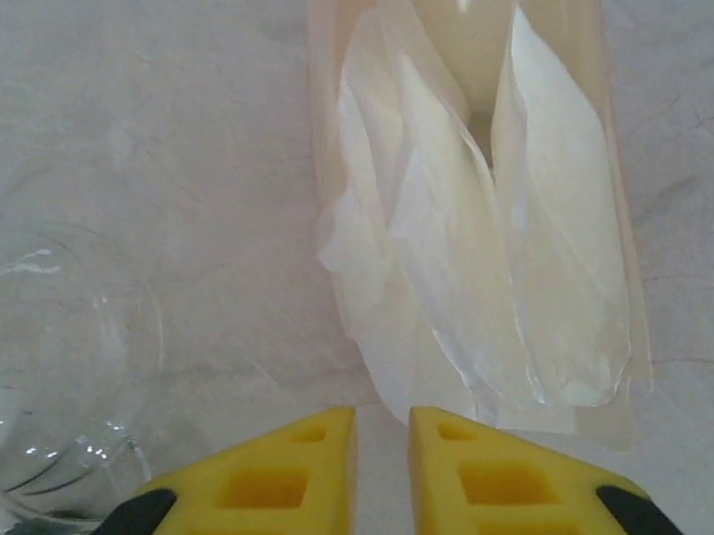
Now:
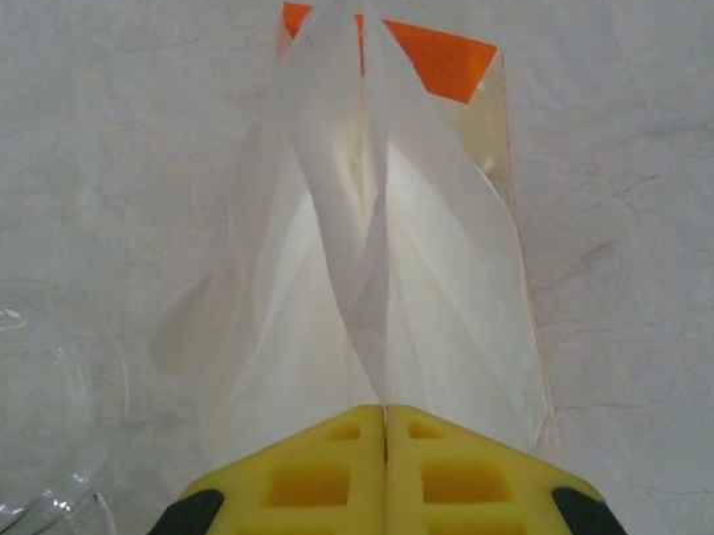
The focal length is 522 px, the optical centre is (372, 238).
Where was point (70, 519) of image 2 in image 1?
[107, 468]
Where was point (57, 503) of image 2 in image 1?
[92, 450]
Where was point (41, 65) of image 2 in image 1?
[70, 4]
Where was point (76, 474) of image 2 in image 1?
[110, 422]
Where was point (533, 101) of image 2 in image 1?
[602, 20]
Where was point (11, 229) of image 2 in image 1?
[43, 174]
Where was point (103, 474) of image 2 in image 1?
[140, 425]
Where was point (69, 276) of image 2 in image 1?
[102, 221]
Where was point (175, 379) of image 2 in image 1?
[211, 328]
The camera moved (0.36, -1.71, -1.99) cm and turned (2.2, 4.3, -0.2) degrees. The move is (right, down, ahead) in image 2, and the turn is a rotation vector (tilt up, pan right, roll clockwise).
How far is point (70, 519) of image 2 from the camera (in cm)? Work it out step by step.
Match in image 1: (107, 468)
Lens distortion: small
Without the rotation = (107, 468) rotated by (-2.2, -4.3, 0.2) degrees = (49, 502)
Parallax in x = 49 − 70 = -21 px
Pixels from centre = 49 − 372 = -323 px
Depth = (focal length × move right − pixels from centre × move ahead) ÷ parallax = (522 × 0.36 − (-323) × (-1.99)) ÷ (-21) = (187.92 − 642.77) ÷ (-21) = -454.85 ÷ (-21) = 21.7 cm
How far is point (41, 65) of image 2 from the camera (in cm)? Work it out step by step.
Match in image 1: (70, 4)
Lens distortion: small
Without the rotation = (70, 4) rotated by (-2.2, -4.3, 0.2) degrees = (22, 16)
Parallax in y = 16 − 65 = -49 px
Pixels from centre = 16 − 238 = -222 px
Depth = (focal length × move down − pixels from centre × move ahead) ÷ parallax = (522 × (-1.71) − (-222) × (-1.99)) ÷ (-49) = (-892.62 − 441.78) ÷ (-49) = -1334.4 ÷ (-49) = 27.2 cm
